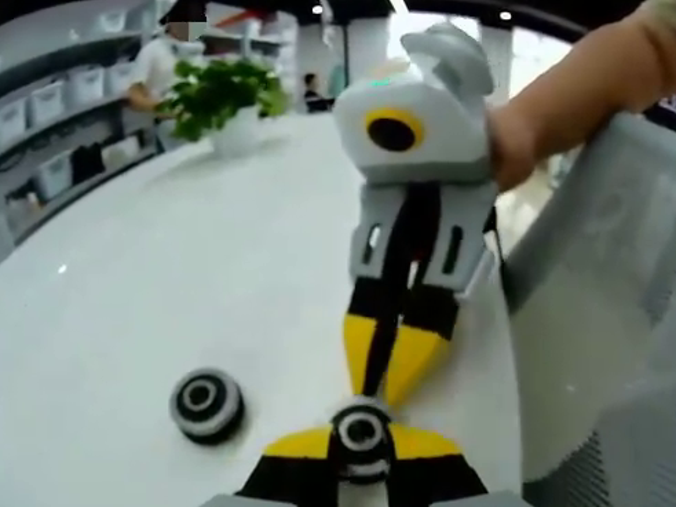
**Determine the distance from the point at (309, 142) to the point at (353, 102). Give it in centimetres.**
73.3

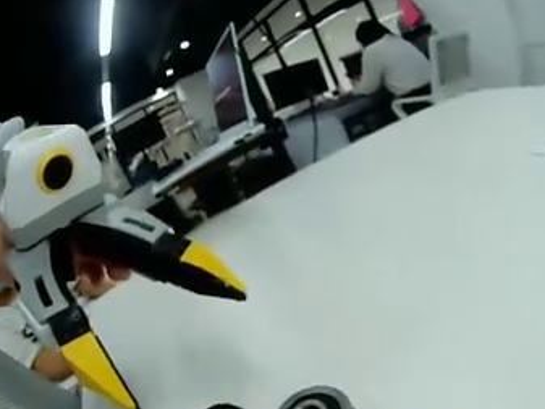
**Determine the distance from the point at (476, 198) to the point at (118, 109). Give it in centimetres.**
526.8

